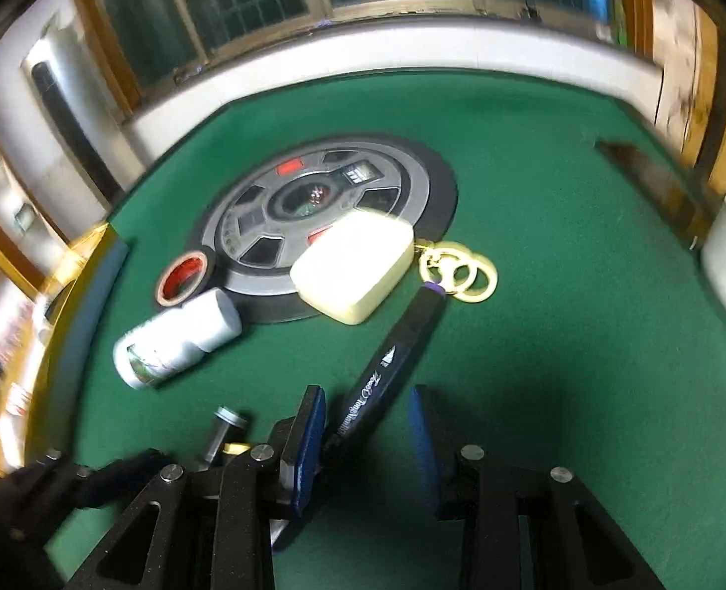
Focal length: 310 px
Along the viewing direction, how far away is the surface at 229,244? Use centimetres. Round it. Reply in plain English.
From the viewpoint of this photo, the surface at 229,244 is 22 cm away.
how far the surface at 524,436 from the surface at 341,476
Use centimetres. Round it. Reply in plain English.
The actual distance between the surface at 524,436 and the surface at 341,476 is close to 8 cm.
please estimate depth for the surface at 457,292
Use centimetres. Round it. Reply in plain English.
The surface at 457,292 lies at roughly 15 cm from the camera.
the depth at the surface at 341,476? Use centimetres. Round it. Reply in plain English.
The distance between the camera and the surface at 341,476 comes out to 11 cm.
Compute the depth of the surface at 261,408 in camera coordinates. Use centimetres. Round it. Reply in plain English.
In this image, the depth of the surface at 261,408 is roughly 14 cm.
